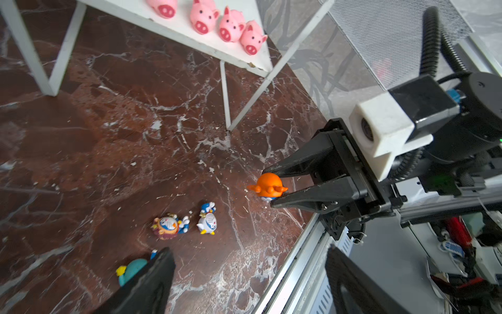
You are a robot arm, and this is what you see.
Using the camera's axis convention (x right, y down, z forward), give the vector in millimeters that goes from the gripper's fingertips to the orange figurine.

20, -21, 78

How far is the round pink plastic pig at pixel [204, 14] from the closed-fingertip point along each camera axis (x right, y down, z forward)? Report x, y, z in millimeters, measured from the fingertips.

-53, -209, 116

